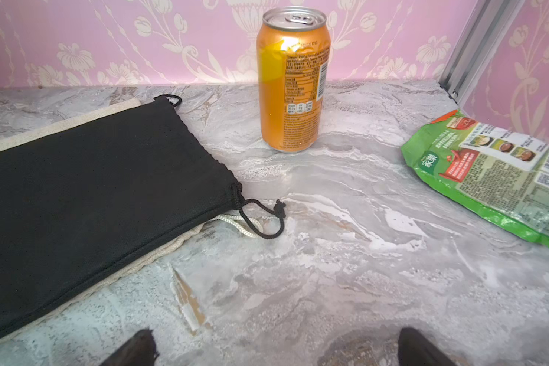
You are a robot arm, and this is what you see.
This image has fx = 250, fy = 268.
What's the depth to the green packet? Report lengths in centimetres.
22.5 cm

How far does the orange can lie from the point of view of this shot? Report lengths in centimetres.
19.6 cm

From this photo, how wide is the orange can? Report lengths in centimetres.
6.0 cm

